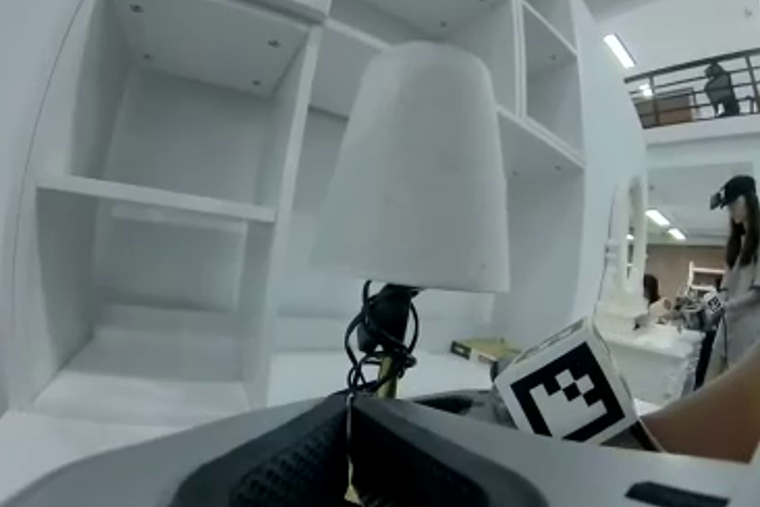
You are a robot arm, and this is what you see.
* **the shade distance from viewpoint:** 17.6 centimeters.
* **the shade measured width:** 11.1 centimeters.
